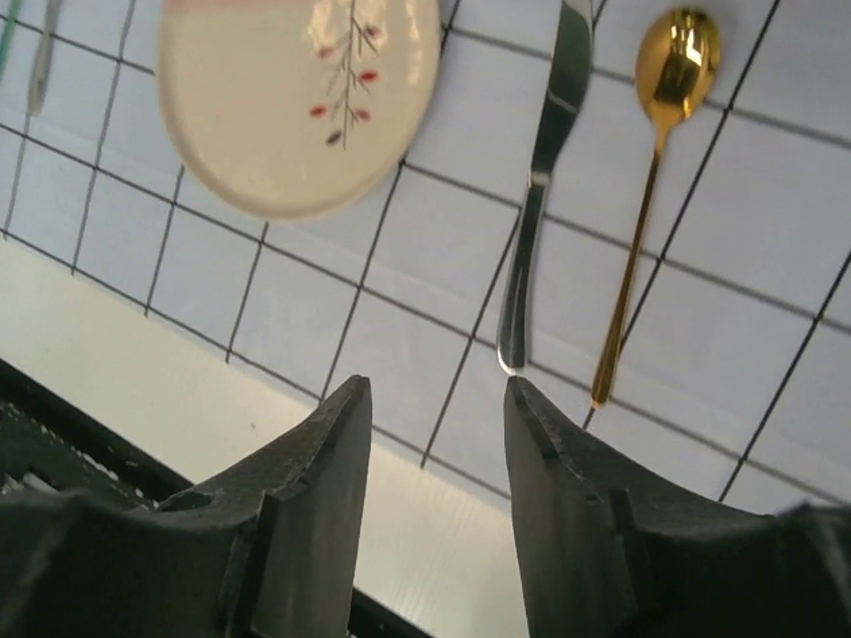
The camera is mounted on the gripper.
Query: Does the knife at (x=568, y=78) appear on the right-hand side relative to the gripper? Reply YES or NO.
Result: YES.
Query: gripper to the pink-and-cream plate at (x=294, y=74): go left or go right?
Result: left
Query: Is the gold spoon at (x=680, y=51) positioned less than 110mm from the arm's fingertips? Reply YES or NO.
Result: NO.
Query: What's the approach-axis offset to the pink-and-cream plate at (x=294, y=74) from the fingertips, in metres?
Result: 0.28
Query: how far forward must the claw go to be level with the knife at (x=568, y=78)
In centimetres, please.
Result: 22
